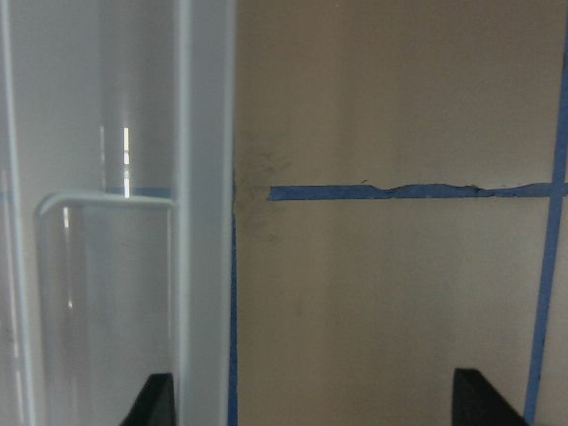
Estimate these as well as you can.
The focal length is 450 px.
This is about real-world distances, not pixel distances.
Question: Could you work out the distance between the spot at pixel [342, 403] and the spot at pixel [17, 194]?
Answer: 279 millimeters

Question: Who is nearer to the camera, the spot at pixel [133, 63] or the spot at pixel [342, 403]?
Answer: the spot at pixel [133, 63]

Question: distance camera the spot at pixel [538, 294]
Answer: 343 millimeters

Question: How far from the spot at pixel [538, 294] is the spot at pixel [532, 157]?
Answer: 105 millimeters

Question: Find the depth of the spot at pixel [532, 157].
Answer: 323 millimeters

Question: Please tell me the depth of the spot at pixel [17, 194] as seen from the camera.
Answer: 303 millimeters

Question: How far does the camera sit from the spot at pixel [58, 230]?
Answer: 309 millimeters

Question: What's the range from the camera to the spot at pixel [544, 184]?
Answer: 327 millimeters

